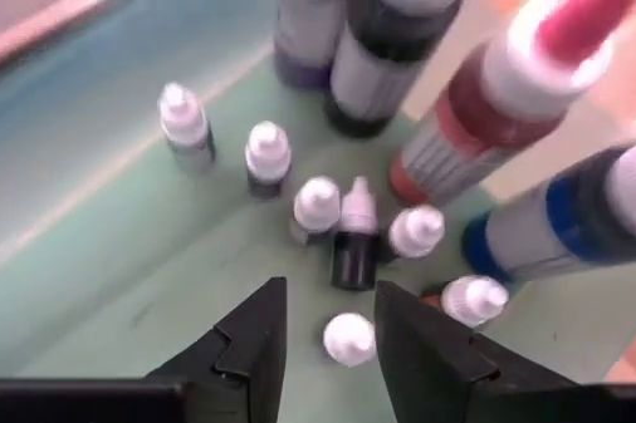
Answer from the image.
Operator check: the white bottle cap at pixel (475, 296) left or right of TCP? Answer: right
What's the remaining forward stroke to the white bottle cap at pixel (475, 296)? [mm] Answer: 30
